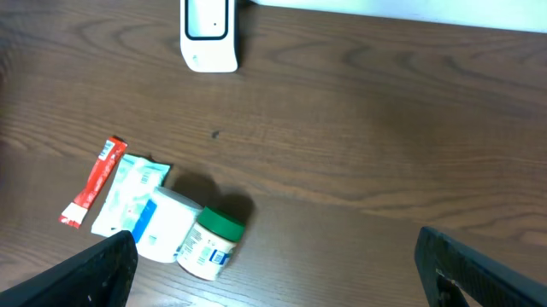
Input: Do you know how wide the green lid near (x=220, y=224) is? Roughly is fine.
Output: about 28 mm
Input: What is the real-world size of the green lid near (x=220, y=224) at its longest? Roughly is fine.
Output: about 65 mm
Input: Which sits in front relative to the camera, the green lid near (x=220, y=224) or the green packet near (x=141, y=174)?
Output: the green lid
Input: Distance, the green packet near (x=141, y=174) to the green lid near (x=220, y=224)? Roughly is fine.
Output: about 167 mm
